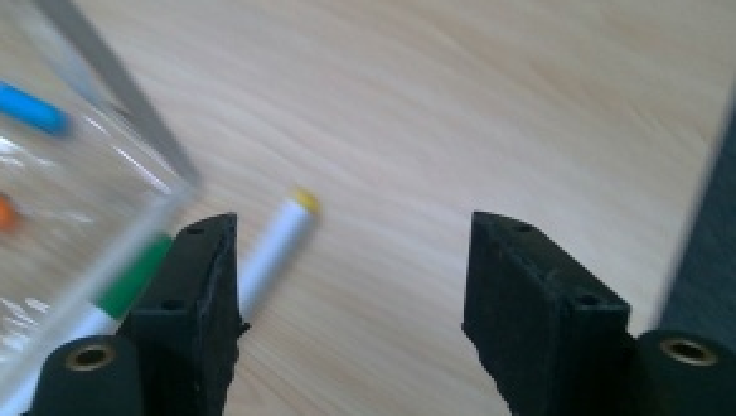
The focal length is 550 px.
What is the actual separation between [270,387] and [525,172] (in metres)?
0.170

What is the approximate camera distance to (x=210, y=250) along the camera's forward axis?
87mm

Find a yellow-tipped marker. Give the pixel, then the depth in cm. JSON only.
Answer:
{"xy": [278, 245], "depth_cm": 26.8}

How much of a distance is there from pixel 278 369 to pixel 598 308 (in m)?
0.201

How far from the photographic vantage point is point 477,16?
342 mm

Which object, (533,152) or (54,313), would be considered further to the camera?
(533,152)

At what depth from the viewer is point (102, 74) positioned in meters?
0.197

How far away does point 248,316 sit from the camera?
259mm

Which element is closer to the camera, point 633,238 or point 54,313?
point 54,313

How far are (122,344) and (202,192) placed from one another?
0.226 metres

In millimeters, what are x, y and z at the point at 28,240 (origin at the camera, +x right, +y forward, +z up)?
(-177, 267, -17)

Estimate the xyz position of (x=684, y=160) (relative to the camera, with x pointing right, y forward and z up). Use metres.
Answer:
(0.165, 0.308, 0.025)

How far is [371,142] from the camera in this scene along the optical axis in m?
0.303

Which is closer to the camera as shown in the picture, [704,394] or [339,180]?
[704,394]

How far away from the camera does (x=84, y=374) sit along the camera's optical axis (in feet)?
0.202

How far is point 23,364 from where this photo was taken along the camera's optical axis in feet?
0.777

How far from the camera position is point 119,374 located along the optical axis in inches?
2.42

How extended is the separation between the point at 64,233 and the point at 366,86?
18.4cm
